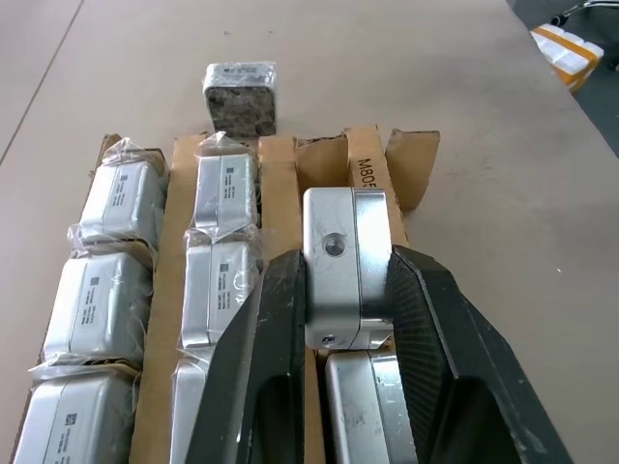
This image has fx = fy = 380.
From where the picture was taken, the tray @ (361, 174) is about 0.173 meters away.
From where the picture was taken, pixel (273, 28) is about 0.299 meters away.
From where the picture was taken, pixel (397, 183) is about 0.191 meters away.
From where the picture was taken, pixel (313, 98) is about 0.256 meters away.
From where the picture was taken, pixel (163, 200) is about 0.169 meters away.
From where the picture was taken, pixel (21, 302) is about 0.173 meters away.
